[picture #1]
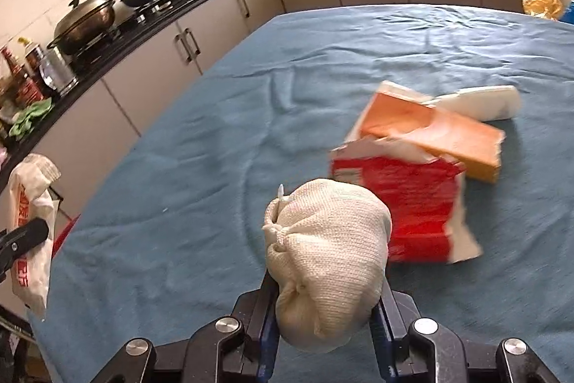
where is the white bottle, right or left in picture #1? right
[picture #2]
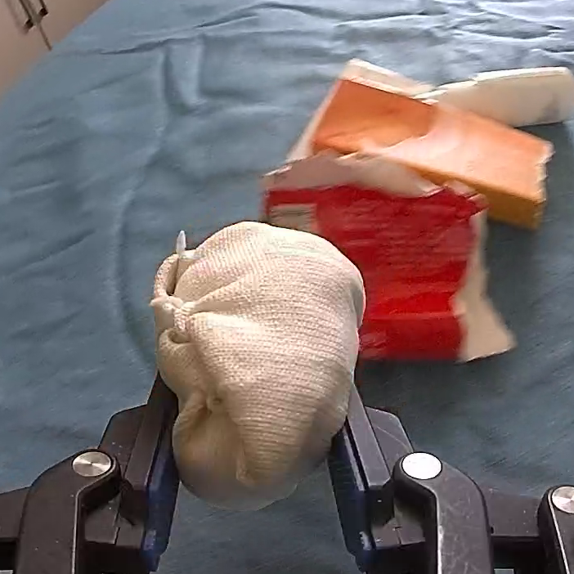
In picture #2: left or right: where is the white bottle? right
